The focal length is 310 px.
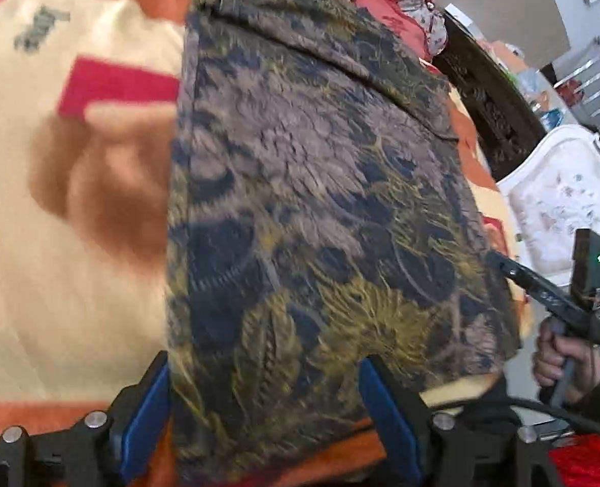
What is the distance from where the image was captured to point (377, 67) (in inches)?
14.87

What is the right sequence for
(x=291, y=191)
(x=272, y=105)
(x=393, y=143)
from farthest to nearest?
(x=393, y=143), (x=272, y=105), (x=291, y=191)

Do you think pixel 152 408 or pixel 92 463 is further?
pixel 152 408

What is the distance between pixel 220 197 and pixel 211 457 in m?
0.111

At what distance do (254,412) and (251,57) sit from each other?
25.6cm

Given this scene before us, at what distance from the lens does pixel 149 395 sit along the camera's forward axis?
0.075m

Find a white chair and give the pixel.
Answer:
(570, 204)

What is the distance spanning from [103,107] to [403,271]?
21.3 cm

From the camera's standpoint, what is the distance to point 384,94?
363 mm

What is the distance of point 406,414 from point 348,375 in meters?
0.079

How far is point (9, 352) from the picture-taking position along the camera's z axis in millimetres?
59

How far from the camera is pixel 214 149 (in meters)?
0.150

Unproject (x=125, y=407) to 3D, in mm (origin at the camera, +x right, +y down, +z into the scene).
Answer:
(-48, 45, 67)

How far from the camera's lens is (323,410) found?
0.136m

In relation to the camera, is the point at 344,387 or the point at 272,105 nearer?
the point at 344,387

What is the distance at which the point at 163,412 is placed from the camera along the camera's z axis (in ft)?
0.266

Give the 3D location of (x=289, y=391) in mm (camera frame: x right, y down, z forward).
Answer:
(-4, 65, 126)

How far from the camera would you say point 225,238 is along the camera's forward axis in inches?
5.22
